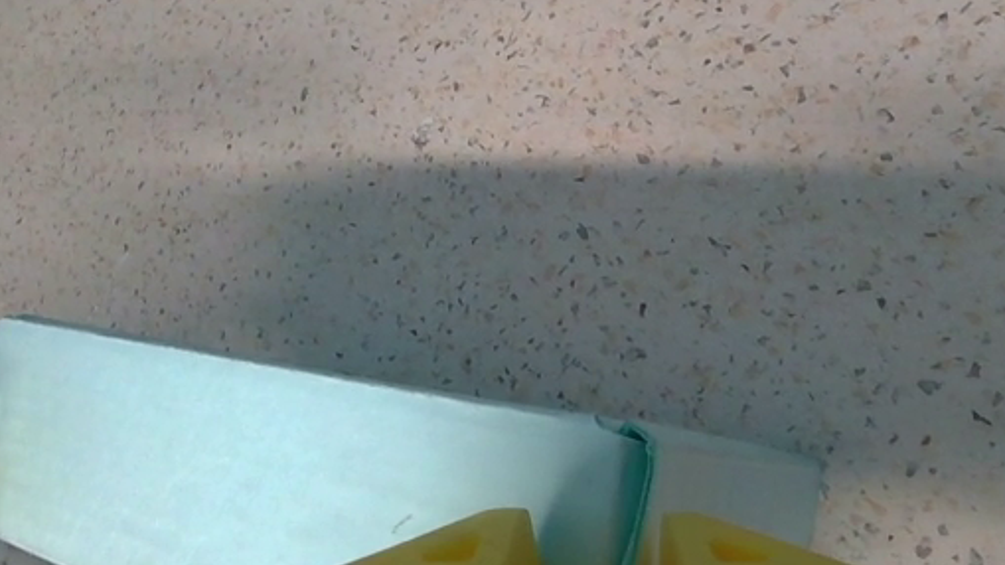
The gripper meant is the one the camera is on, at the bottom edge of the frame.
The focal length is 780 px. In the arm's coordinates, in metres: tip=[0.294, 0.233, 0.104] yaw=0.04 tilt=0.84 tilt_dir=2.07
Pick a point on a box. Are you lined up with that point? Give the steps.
Box: pixel (247, 437)
Where the gripper would land if it went straight down: (594, 552)
Offset right in the image: about -0.057 m
Offset up in the image: about 0.014 m
Image right, in the arm's axes = (cos(yaw), sin(yaw)) = (cos(0.04), sin(0.04)) = (0.999, 0.040)
Image up, in the arm's axes = (-sin(yaw), cos(yaw)) = (-0.040, 0.999)
Move = offset right * image right + offset up * image up = -0.057 * (0.999, 0.040) + 0.014 * (-0.040, 0.999) = (-0.058, 0.012) m
New position = tip + move = (0.294, 0.233) + (-0.058, 0.012) = (0.236, 0.245) m
Distance to move = sqrt((-0.058)^2 + 0.012^2) = 0.059 m
Lined up (within 0.02 m)? 0.059 >= 0.02, so no
